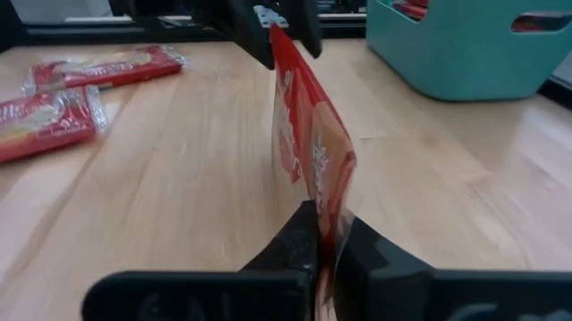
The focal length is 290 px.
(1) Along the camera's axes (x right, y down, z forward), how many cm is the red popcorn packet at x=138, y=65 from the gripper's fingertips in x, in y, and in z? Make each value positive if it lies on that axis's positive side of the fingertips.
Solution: (-20.2, -14.2, 25.8)
